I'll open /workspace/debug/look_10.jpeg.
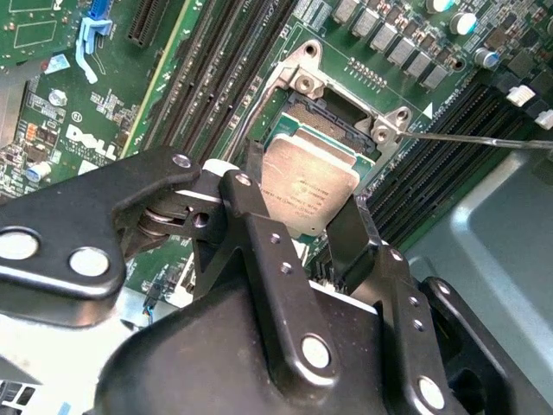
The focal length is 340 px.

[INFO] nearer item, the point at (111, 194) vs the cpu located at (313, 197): The point at (111, 194).
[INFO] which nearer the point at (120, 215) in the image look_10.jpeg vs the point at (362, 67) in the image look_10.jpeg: The point at (120, 215) in the image look_10.jpeg.
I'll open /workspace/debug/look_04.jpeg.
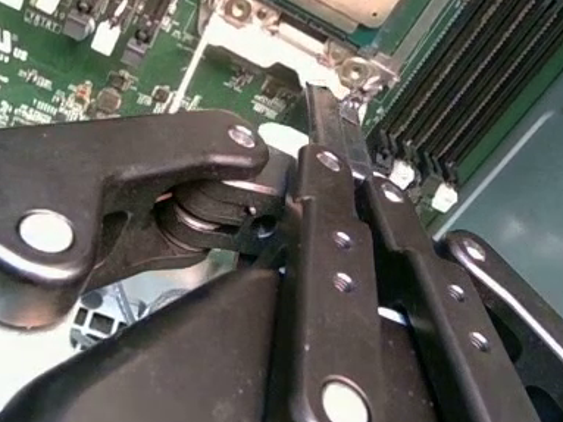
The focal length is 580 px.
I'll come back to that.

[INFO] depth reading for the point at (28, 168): 76 mm.
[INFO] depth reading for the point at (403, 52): 203 mm.
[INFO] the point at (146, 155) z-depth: 92 mm.
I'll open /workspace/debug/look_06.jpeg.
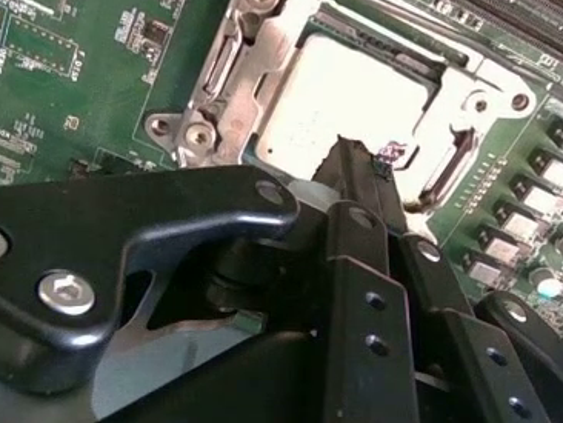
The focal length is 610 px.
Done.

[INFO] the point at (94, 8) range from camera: 175 mm.
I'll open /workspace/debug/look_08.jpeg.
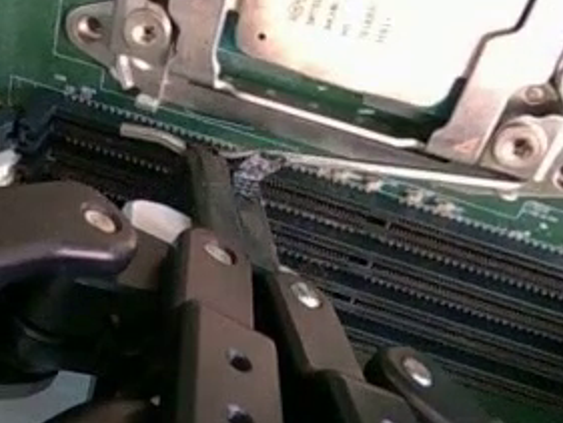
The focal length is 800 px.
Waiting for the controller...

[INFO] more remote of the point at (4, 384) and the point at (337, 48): The point at (337, 48).
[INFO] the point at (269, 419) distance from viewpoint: 85 mm.
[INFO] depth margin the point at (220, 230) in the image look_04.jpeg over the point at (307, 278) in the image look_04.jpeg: 32 mm.
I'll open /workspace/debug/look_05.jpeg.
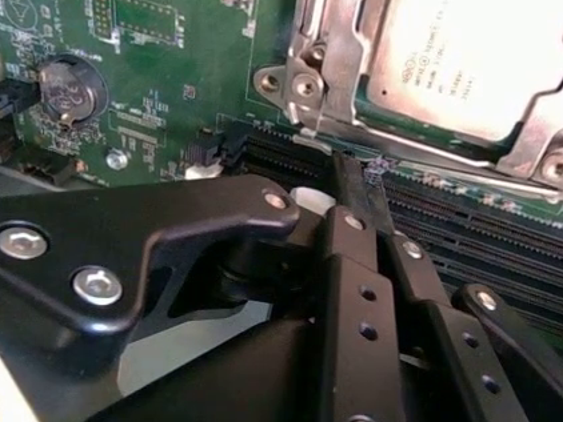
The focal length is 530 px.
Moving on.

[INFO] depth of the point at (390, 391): 71 mm.
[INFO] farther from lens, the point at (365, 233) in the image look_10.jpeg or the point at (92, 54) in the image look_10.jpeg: The point at (92, 54) in the image look_10.jpeg.
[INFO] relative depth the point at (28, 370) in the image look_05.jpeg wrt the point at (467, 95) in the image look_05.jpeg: -59 mm.
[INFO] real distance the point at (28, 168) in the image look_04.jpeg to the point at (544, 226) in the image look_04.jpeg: 168 mm.
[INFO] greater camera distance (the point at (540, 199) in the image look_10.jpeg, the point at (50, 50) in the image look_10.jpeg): The point at (540, 199) in the image look_10.jpeg.
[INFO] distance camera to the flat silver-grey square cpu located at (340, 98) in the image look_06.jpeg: 174 mm.
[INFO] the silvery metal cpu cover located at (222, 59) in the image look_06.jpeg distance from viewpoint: 172 mm.
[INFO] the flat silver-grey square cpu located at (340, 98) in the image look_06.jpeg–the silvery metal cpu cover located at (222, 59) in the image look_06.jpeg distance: 35 mm.
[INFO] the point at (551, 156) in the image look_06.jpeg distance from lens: 183 mm.
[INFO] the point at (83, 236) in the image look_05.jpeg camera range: 79 mm.
